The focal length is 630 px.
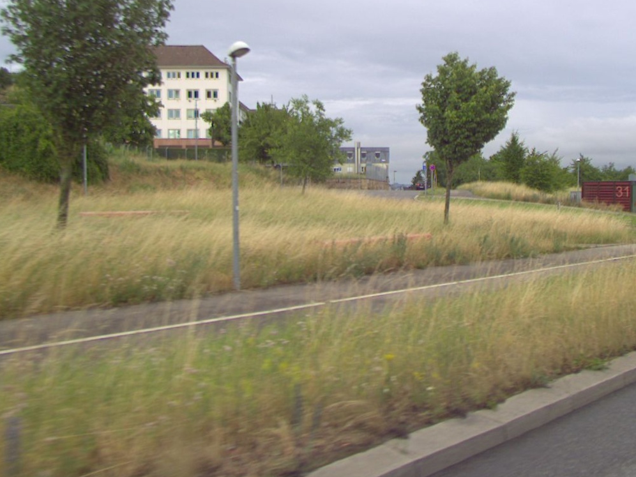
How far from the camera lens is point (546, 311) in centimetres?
749

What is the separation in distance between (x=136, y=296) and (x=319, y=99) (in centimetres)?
2967

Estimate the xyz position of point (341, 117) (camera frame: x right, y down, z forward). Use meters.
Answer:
(1.53, -7.21, 39.03)

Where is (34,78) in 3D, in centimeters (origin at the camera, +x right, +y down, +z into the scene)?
(-571, -313, 1296)

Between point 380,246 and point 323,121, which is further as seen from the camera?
point 323,121

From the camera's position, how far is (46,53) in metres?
12.5

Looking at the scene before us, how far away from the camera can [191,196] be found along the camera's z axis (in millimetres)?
27290

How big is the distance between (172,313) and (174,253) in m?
2.68

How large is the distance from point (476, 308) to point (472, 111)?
13.4 metres

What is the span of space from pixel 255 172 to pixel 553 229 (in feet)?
133

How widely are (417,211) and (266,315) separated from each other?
57.4 feet

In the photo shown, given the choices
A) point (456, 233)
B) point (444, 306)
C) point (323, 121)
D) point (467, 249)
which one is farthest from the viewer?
point (323, 121)

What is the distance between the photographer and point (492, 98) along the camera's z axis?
2095 cm

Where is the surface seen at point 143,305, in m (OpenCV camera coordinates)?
(-2.56, 0.95, 9.54)

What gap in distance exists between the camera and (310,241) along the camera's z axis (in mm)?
12482

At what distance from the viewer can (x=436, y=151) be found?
21.8 meters

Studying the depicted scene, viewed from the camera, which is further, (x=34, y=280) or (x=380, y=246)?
(x=380, y=246)

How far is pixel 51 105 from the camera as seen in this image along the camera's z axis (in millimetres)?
12508

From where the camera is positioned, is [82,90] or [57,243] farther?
[82,90]

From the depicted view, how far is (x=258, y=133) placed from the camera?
2480 inches

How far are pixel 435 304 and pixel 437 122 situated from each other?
1319 centimetres

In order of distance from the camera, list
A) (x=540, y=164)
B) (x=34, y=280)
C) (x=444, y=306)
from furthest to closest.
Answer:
(x=540, y=164), (x=34, y=280), (x=444, y=306)

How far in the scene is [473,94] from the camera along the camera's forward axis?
802 inches
